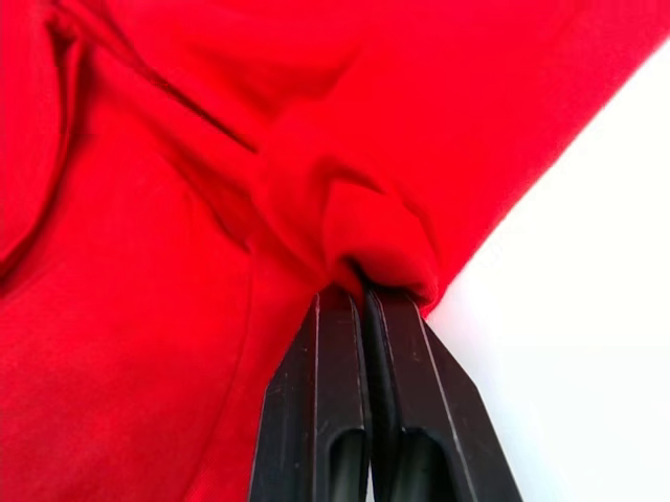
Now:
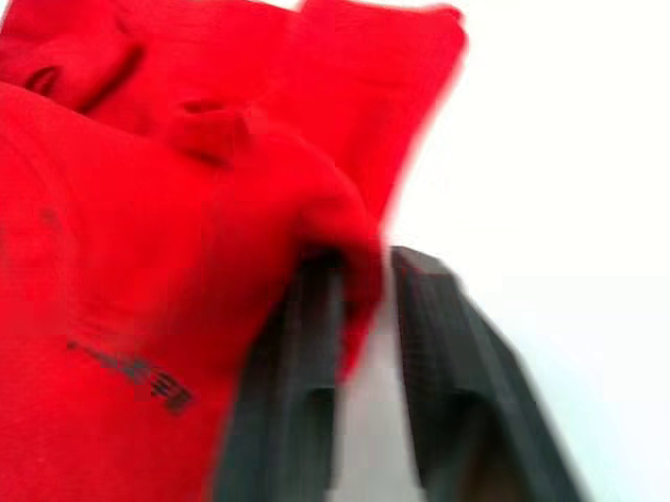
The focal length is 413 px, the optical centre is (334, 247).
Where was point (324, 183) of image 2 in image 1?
moved
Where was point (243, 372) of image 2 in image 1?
on the gripper
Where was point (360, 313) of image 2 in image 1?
moved
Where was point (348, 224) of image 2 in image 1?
moved
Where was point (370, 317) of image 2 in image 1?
moved
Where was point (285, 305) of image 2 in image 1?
on the gripper
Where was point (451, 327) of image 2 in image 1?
on the gripper
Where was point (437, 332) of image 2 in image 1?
on the gripper
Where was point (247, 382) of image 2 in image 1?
on the gripper
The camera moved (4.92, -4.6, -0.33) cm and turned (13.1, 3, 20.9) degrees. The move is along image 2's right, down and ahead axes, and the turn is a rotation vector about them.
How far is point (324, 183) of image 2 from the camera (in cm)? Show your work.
Match in image 1: it moved, so can't triangulate
Estimated depth ≈ 7.8 cm
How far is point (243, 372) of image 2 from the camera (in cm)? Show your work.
Match in image 1: it moves with the camera, so can't triangulate
Estimated depth ≈ 6.3 cm
